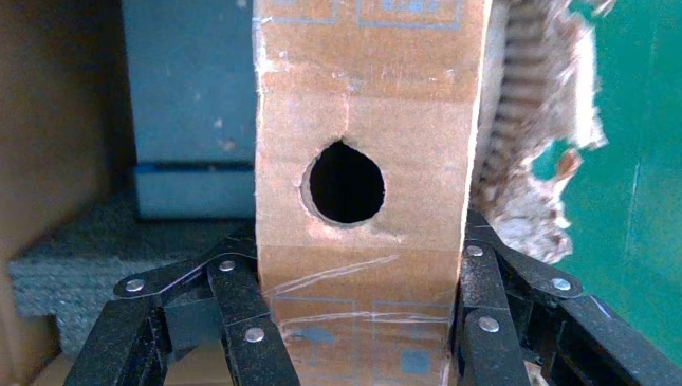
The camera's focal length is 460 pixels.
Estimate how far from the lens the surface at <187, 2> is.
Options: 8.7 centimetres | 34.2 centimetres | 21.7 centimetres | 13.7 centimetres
34.2 centimetres
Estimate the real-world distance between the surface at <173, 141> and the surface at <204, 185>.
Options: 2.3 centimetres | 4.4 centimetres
4.4 centimetres
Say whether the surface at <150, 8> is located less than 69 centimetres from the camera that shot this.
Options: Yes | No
Yes
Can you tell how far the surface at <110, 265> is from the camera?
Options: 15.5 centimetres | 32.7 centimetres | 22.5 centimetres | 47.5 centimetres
32.7 centimetres
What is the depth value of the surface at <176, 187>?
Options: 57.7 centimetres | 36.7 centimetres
36.7 centimetres
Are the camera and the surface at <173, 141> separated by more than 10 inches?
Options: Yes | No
Yes
